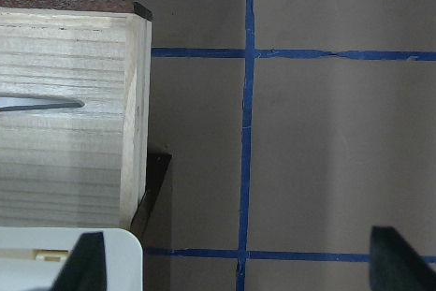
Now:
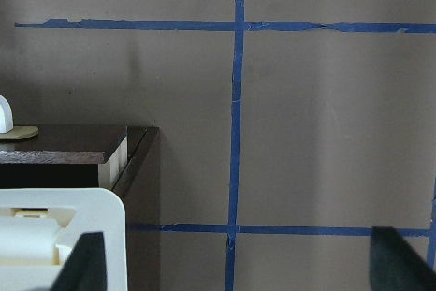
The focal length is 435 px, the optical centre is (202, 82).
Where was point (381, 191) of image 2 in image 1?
[391, 218]
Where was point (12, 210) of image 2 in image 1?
[33, 252]
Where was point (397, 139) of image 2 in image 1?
[407, 166]
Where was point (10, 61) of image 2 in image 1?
hidden
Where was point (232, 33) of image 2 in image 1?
[243, 60]
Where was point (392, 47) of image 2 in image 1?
[402, 75]
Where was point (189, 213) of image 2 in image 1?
[199, 239]
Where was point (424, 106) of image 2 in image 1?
[435, 133]
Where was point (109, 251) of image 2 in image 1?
out of view
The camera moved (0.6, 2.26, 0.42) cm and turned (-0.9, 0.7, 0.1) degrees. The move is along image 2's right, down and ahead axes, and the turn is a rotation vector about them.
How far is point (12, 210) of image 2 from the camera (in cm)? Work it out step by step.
Same point in image 1: (33, 252)
Lens distortion: small
Without the rotation = (33, 252) rotated by (0.9, -0.7, -0.1) degrees = (28, 245)
Parallax in y = 245 - 210 = 35 px
Pixels from centre = 245 - 82 = 163 px
Depth = (focal length · move down - pixels from centre · move ahead) / parallax = (435 · 2.26 - 163 · 0.42) / 35 = (983.1 - 68.46) / 35 = 914.64 / 35 = 26.1 cm
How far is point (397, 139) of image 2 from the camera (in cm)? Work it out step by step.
Same point in image 1: (407, 166)
Lens distortion: small
Without the rotation = (407, 166) rotated by (0.9, -0.7, -0.1) degrees = (400, 158)
Parallax in y = 158 - 139 = 19 px
Pixels from centre = 158 - 82 = 76 px
Depth = (focal length · move down - pixels from centre · move ahead) / parallax = (435 · 2.26 - 76 · 0.42) / 19 = (983.1 - 31.92) / 19 = 951.18 / 19 = 50.1 cm
